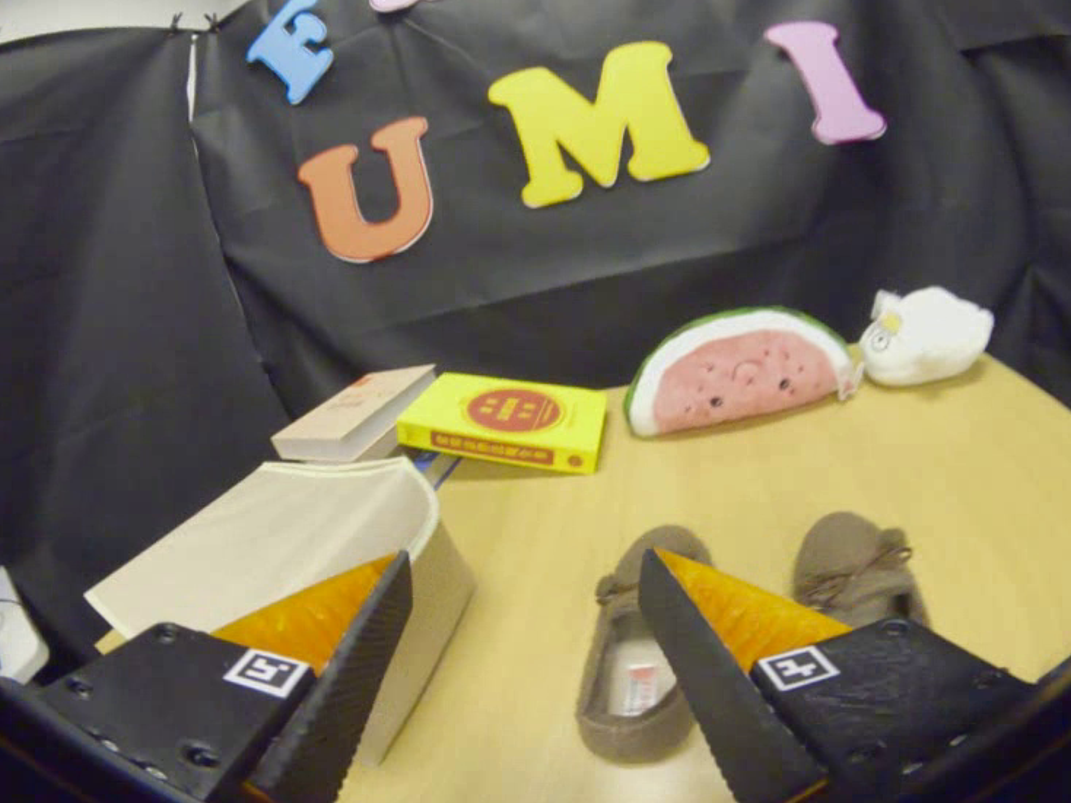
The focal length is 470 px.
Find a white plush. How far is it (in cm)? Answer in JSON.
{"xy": [930, 333], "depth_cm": 42.8}
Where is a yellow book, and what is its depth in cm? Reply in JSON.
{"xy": [528, 424], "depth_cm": 57.5}
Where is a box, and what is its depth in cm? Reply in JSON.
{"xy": [340, 431], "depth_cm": 56.7}
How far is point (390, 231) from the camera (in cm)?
93.9
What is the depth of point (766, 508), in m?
0.377
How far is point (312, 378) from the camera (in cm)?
107.5
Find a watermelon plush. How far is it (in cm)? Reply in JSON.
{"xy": [755, 362], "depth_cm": 51.8}
